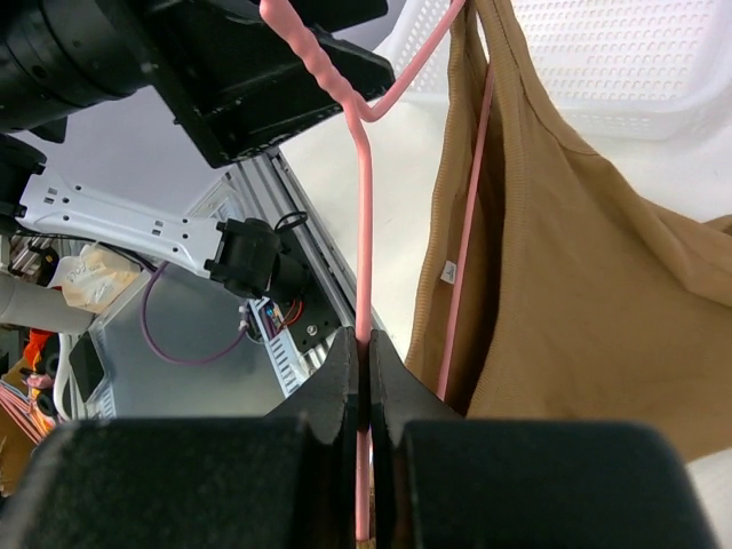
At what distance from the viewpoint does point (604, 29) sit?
511 mm

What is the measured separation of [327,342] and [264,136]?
40.6 cm

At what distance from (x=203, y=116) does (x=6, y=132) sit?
0.138 m

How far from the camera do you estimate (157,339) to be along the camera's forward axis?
0.771 m

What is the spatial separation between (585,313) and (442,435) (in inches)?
14.94

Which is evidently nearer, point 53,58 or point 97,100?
point 53,58

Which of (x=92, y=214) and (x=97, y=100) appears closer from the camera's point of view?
(x=97, y=100)

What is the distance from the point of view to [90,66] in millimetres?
198

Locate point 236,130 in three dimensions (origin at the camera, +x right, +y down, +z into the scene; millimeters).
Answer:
(-59, -65, 196)

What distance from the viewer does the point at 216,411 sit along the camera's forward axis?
64.4 centimetres

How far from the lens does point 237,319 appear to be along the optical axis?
680 millimetres

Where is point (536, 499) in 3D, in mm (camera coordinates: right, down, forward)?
(11, 15, 30)

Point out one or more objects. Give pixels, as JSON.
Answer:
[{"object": "fabric", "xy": [572, 264]}, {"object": "pink wire", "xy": [365, 228]}]

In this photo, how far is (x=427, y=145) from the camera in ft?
1.955

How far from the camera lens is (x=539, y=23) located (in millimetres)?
560

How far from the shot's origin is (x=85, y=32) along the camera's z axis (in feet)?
0.618

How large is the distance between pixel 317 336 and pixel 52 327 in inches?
24.10

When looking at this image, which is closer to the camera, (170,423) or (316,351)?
(170,423)
